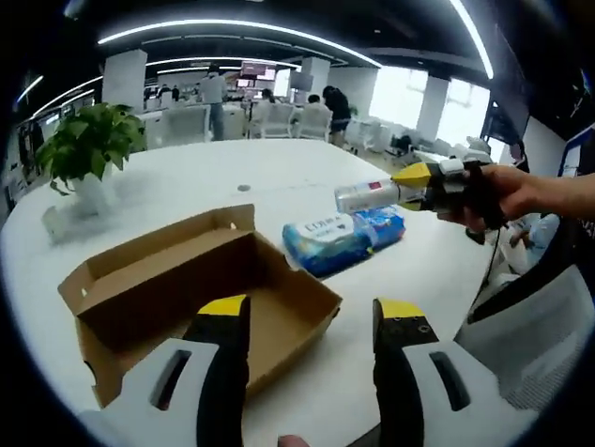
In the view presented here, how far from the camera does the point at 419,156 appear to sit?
1.977 meters

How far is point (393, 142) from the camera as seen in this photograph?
4120 mm

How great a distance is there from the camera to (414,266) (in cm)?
37.7

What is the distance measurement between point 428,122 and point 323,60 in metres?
4.124

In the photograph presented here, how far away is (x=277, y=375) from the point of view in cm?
18.1

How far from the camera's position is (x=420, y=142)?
3880 mm

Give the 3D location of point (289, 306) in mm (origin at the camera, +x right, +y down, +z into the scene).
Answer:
(-12, 120, 270)

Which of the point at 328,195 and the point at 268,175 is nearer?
the point at 328,195

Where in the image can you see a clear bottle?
(368, 194)

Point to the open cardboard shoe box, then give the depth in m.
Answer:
[175,289], 0.215 m

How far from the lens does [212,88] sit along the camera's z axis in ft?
6.725

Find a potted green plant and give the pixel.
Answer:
(91, 148)

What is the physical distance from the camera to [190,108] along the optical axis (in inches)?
52.43

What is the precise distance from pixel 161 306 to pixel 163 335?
4.3 cm

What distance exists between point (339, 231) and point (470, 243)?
21.04 inches

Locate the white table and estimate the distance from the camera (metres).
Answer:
(185, 191), 0.498 metres

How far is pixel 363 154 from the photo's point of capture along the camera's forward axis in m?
3.786

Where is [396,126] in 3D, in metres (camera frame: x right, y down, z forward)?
(2.528, -2.486, 4.223)

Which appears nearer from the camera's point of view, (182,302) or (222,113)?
(182,302)

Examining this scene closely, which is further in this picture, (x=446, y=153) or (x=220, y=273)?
(x=446, y=153)

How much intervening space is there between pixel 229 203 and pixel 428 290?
0.498 m
